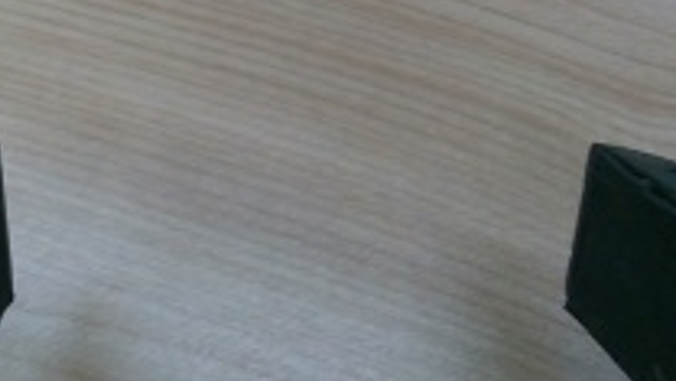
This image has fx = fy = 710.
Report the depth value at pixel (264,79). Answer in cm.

13.5cm

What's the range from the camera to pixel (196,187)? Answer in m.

0.126m

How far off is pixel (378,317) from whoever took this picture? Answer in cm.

12.0cm

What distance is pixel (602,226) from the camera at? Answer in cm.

9.3cm

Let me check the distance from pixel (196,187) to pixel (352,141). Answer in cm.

3.0cm

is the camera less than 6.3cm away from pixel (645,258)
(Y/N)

N

